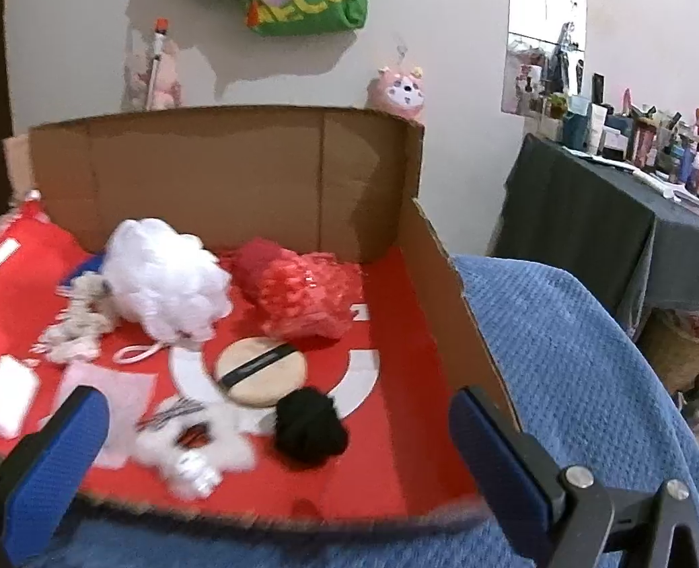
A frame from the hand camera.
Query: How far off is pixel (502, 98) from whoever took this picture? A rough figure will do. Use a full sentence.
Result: Looking through the camera, pixel (502, 98) is about 1124 mm away.
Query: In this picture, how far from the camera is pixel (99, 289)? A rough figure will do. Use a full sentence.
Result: The camera is separated from pixel (99, 289) by 253 mm.
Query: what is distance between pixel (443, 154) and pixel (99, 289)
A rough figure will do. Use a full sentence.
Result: Taking depth into account, pixel (443, 154) and pixel (99, 289) are 1148 mm apart.
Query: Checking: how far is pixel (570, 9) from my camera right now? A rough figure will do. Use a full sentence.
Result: The camera sees pixel (570, 9) at a depth of 959 mm.
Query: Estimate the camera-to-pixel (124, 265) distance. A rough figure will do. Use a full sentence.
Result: Along the camera's viewing axis, pixel (124, 265) is 225 mm out.
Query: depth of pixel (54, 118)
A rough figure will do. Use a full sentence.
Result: The estimated depth of pixel (54, 118) from the camera is 1083 mm.
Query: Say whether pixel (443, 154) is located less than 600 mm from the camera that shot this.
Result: no
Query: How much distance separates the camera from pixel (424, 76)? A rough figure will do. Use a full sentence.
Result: The estimated depth of pixel (424, 76) from the camera is 1092 mm.
